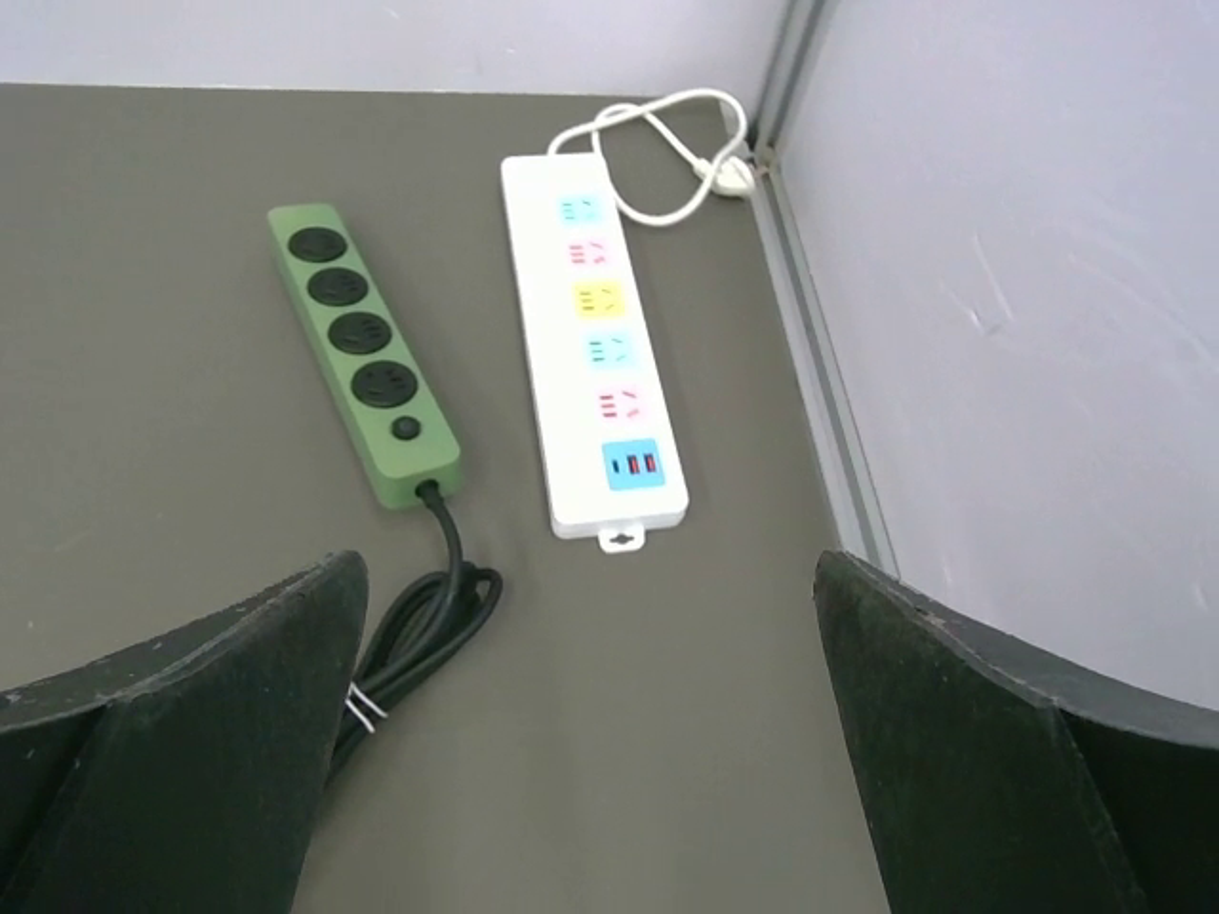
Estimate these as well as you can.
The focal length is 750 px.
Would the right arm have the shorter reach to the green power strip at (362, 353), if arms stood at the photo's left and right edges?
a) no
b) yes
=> a) no
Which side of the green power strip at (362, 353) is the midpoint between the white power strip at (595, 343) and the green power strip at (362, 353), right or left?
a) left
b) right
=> b) right
